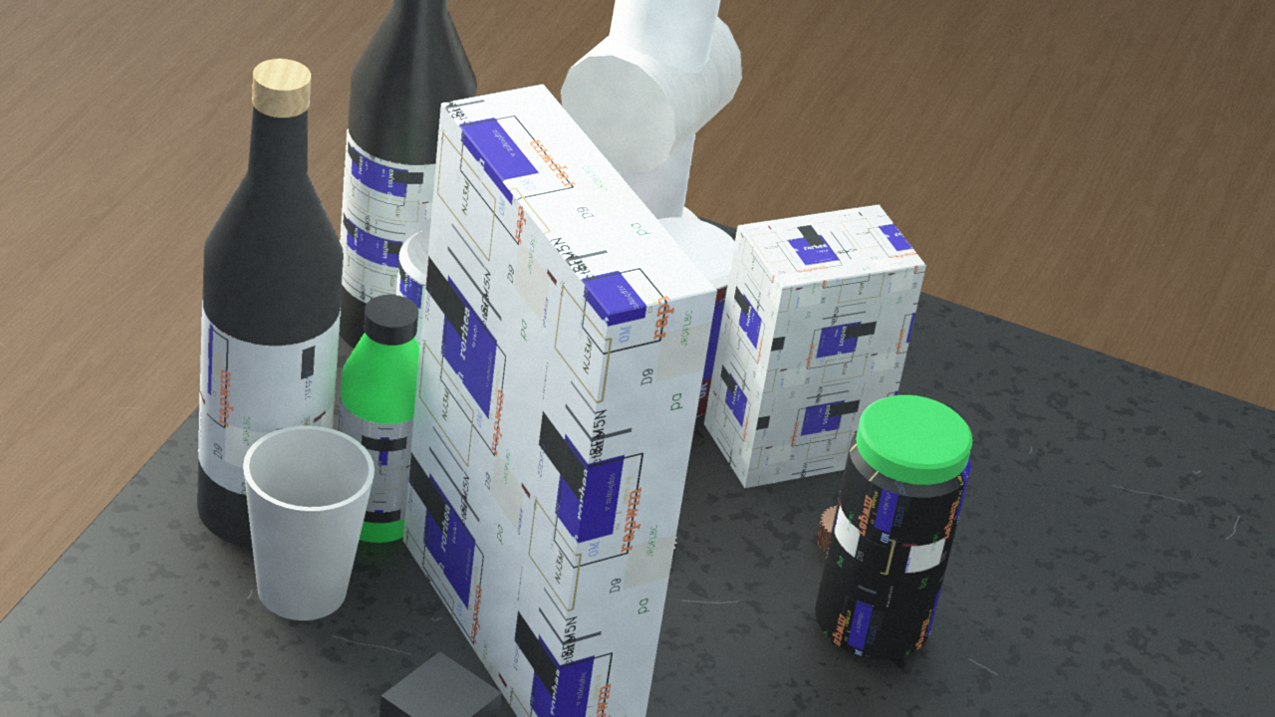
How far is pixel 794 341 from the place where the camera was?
1.649 metres

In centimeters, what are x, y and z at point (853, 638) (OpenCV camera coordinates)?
(12.3, 16.0, 159.5)

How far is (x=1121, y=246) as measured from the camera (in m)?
3.082

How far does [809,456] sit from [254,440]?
352 mm

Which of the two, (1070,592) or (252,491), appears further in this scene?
(1070,592)

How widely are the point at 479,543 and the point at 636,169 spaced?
32.8 cm

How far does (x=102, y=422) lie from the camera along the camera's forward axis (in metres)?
2.651

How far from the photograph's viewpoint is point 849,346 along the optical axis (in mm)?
1669

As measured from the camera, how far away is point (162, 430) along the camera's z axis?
265.2 cm

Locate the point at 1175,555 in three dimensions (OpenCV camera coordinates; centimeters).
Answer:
(32.9, 12.0, 171.1)

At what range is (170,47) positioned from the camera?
10.409ft

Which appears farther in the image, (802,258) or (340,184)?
(340,184)

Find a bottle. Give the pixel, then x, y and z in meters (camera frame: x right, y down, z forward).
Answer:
(266,303), at (-0.200, -0.030, 1.510)

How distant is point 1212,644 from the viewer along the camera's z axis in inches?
65.00

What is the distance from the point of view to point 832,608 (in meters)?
1.597

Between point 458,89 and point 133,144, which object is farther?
point 133,144

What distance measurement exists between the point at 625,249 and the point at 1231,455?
1.925 feet

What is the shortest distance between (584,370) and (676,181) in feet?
1.489
